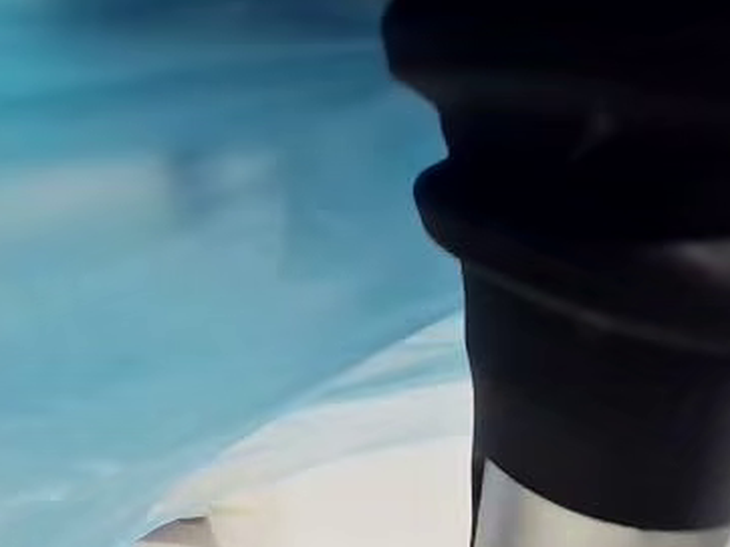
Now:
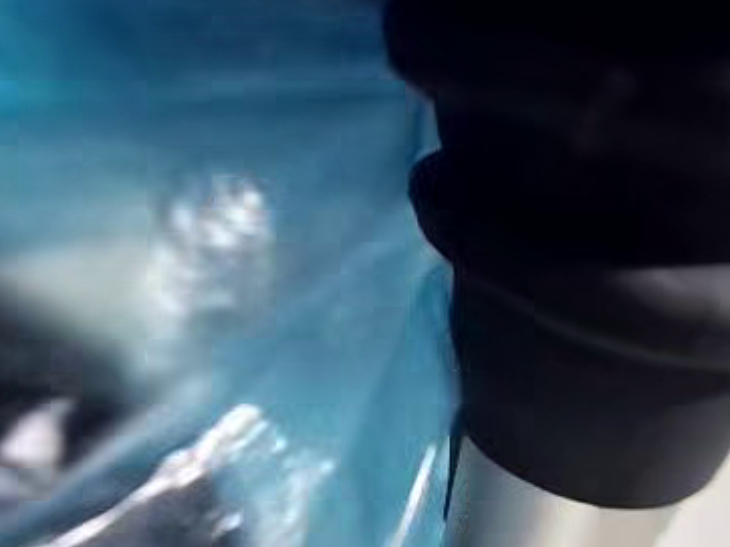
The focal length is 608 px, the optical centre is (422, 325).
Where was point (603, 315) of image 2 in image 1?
on the gripper
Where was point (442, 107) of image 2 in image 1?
on the gripper
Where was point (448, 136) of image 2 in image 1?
on the gripper
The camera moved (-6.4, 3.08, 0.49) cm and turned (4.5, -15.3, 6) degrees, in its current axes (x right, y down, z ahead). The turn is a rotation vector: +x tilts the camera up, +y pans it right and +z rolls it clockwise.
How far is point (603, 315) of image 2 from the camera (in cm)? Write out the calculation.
In image 1: it moves with the camera, so can't triangulate
Depth ≈ 9.6 cm
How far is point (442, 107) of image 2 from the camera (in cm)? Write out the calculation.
In image 1: it moves with the camera, so can't triangulate
Depth ≈ 8.1 cm
